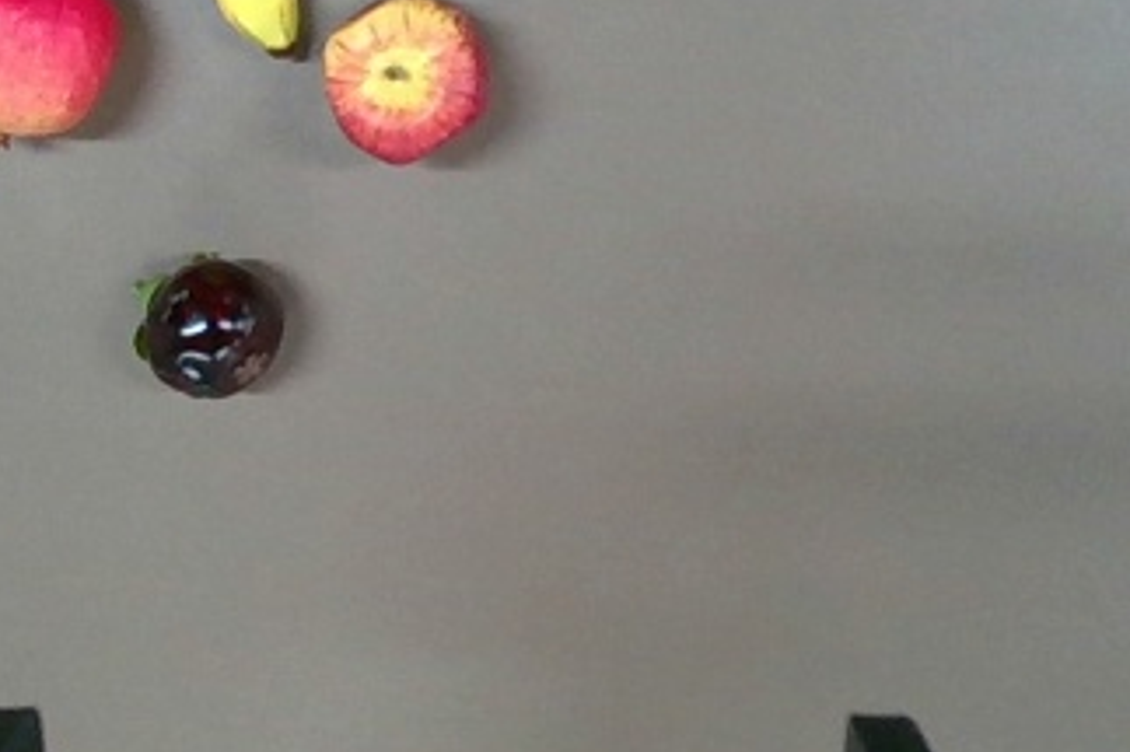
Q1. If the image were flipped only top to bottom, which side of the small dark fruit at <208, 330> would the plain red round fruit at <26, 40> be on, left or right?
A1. Left.

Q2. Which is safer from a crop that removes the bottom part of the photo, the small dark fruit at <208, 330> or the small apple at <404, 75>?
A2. The small apple.

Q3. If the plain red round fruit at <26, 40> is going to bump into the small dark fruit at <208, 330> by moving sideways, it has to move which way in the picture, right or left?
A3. Right.

